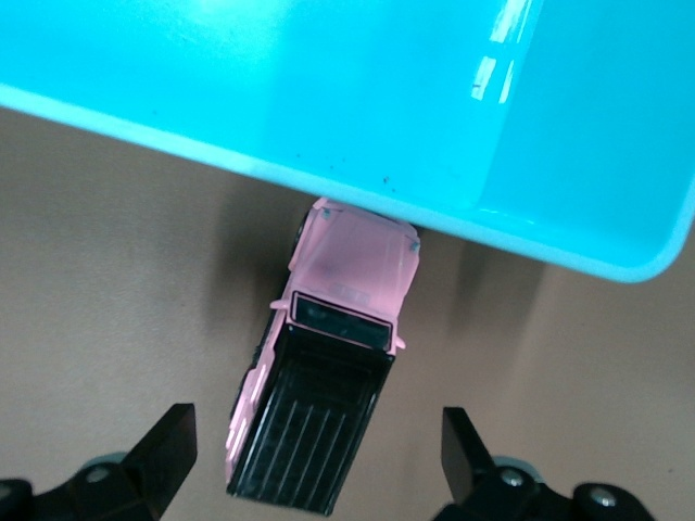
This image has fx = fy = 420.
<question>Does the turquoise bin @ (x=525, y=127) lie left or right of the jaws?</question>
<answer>right</answer>
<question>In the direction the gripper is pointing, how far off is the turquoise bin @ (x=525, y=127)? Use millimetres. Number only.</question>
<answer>31</answer>
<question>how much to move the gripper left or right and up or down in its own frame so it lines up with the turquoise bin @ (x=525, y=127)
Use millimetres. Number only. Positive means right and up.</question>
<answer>(88, 116)</answer>
